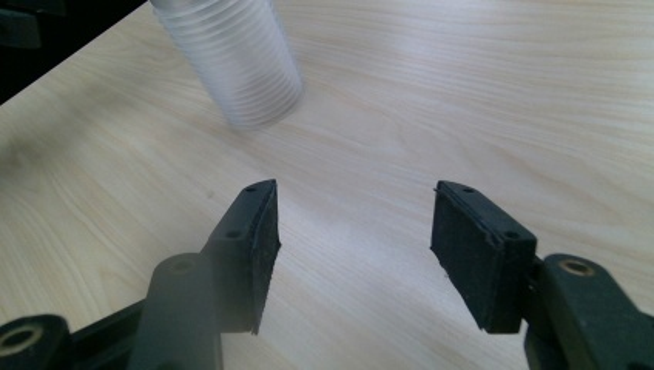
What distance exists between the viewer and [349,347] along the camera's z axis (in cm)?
14.7

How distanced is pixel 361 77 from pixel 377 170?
90 mm

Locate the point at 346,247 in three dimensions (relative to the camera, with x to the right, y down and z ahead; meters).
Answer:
(0.010, 0.033, 0.175)

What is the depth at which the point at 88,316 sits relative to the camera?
19.6 cm

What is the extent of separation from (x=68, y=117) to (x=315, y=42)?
276mm

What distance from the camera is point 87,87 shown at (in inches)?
15.16

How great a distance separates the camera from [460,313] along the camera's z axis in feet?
0.47

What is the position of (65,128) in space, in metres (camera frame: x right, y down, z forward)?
(-0.269, -0.058, 0.342)

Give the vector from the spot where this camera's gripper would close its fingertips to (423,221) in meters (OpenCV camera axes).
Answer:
(0.041, 0.012, 0.059)

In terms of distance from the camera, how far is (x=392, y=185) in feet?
0.62

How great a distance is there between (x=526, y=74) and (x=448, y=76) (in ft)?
0.15

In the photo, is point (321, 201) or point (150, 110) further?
point (150, 110)

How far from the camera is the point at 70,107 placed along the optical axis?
1.207ft

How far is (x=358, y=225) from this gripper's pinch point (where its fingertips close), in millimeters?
70

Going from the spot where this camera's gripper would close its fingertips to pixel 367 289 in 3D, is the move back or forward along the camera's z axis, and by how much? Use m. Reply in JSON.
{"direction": "forward", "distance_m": 0.047}

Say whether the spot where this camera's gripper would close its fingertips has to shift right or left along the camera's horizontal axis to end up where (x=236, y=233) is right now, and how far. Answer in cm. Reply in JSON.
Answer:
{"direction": "left", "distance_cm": 2.9}

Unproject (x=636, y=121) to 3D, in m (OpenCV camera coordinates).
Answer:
(0.159, -0.033, 0.170)

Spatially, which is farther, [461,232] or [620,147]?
[620,147]

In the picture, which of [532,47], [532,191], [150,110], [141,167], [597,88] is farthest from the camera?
[150,110]

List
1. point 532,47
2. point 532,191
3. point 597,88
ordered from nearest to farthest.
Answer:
point 532,191, point 597,88, point 532,47

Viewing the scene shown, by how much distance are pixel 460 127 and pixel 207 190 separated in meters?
0.17

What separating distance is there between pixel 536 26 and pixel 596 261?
17.3 centimetres

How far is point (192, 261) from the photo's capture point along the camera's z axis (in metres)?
0.07

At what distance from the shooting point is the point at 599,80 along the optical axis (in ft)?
0.63

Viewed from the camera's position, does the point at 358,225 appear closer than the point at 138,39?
Yes

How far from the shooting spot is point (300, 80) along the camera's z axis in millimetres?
258

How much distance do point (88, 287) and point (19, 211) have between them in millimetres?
135
